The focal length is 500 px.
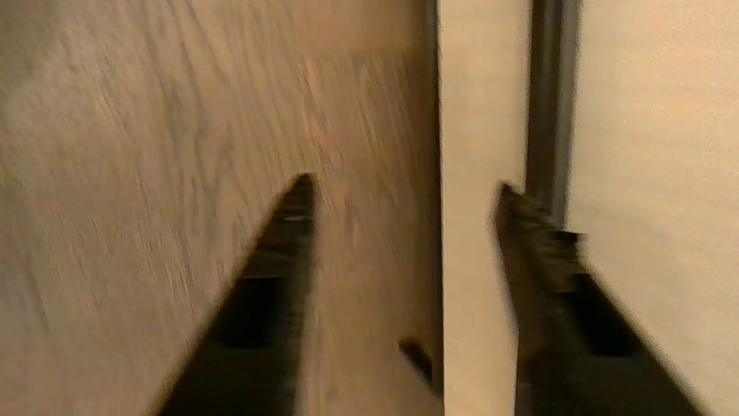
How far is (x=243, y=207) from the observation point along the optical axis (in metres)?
0.494

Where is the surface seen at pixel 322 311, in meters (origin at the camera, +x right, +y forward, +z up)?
(-0.054, 0.556, -0.116)

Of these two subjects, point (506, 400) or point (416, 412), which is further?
point (416, 412)

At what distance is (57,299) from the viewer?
0.450 meters

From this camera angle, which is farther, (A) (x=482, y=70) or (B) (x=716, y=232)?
(A) (x=482, y=70)

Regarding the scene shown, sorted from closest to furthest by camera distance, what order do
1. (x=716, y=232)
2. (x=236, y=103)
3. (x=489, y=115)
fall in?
(x=716, y=232) < (x=489, y=115) < (x=236, y=103)

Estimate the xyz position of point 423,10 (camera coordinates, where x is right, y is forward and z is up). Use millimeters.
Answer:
(54, 514, 200)

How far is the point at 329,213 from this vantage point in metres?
0.531

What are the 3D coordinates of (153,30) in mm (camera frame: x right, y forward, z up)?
(-187, 429, 152)

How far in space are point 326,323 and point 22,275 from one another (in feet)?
0.975

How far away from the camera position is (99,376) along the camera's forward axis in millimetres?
480

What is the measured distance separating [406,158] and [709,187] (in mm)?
372

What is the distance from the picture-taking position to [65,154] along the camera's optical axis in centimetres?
42.6

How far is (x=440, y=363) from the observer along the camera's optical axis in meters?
0.504

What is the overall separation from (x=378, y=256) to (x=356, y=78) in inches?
7.67

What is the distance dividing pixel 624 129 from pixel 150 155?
0.387m

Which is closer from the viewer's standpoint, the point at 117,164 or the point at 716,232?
the point at 716,232

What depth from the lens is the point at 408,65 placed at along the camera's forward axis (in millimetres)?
522

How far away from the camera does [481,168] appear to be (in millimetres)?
357

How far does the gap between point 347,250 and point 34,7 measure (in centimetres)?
35.2

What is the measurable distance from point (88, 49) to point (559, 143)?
15.00 inches

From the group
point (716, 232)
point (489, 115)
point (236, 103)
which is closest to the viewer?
point (716, 232)

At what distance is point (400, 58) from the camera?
518 mm
